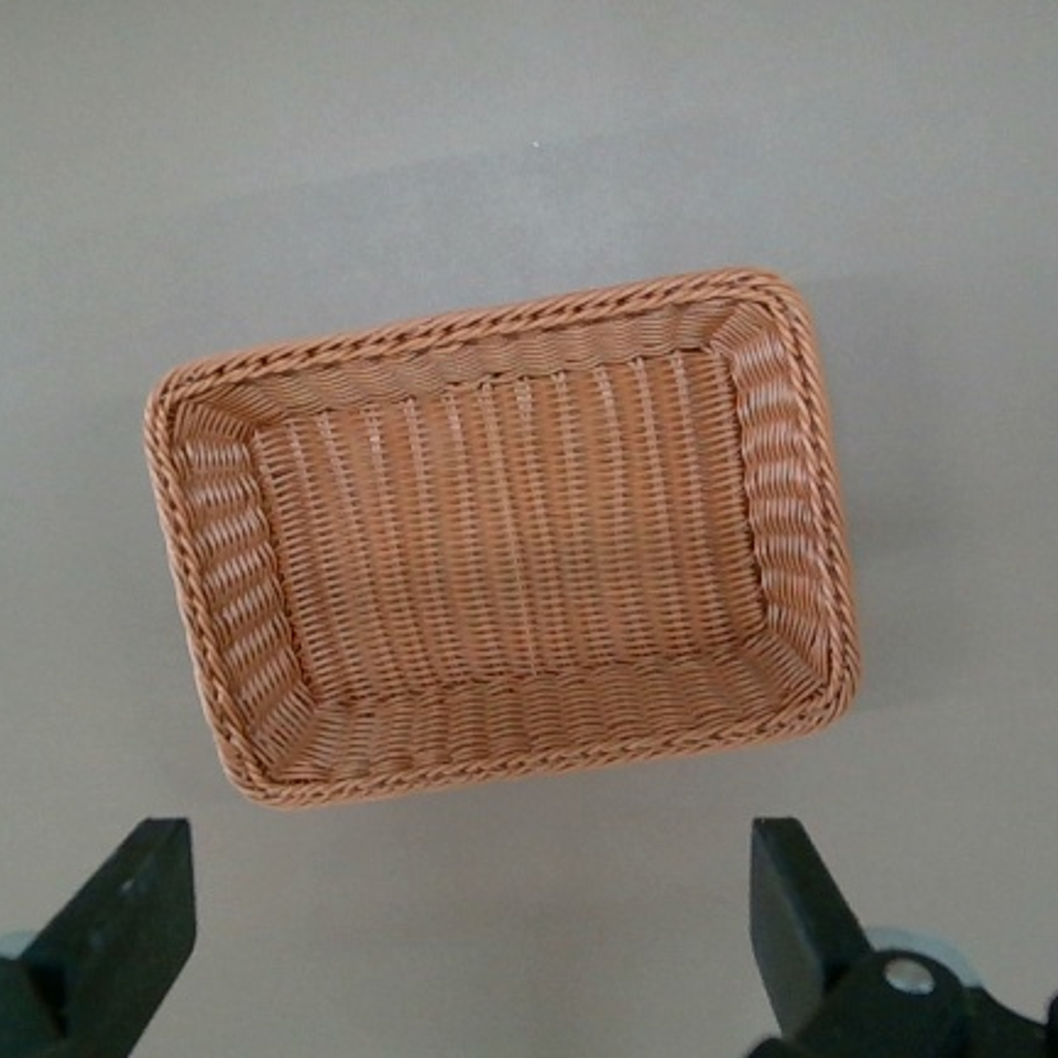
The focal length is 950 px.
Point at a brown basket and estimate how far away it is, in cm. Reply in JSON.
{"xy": [513, 542], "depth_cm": 54.3}
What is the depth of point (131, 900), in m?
0.128
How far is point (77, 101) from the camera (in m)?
0.521
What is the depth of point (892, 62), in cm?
50.6
